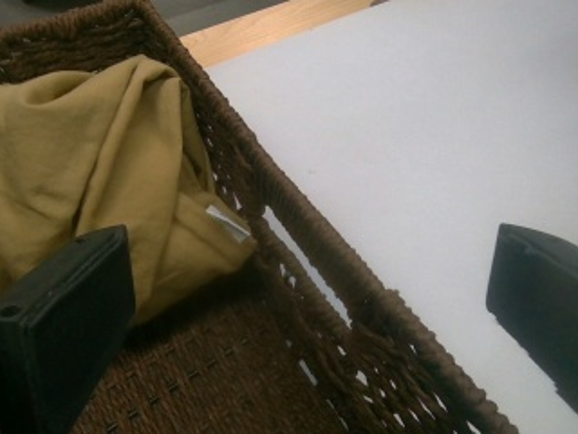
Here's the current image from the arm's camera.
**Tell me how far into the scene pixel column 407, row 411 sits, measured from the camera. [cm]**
About 15.5 centimetres.

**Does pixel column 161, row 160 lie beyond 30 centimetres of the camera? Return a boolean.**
false

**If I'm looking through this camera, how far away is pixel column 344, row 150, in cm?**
Looks like 34.1 centimetres.

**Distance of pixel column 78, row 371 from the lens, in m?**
I'd estimate 0.066 metres.

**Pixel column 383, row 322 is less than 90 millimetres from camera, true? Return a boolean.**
false

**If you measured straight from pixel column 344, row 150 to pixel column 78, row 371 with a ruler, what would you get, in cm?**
It's about 29.9 centimetres.

